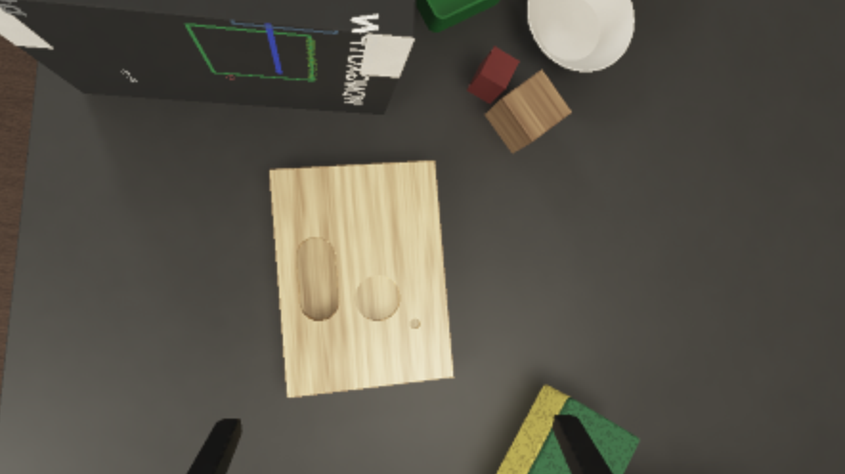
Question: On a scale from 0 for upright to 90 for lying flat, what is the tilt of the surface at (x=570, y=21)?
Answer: 90 deg

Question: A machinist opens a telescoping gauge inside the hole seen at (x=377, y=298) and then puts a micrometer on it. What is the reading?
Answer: 3.2cm

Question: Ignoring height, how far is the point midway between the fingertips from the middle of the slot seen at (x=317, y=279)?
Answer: 4.4cm

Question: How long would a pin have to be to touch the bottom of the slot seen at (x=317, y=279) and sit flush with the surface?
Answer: 1.3cm

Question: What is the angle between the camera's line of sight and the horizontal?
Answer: 77 deg

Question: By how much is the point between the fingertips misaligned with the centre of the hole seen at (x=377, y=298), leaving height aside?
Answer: 2.8cm

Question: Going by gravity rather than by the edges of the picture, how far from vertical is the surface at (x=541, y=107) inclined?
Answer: 90 deg

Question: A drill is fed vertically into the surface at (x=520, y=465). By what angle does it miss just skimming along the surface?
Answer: 1 deg

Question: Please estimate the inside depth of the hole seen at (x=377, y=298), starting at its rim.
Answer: 0.6cm

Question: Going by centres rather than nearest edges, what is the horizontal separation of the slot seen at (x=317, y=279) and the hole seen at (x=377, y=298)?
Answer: 4.4cm

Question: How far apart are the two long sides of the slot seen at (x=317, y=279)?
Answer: 2.7cm

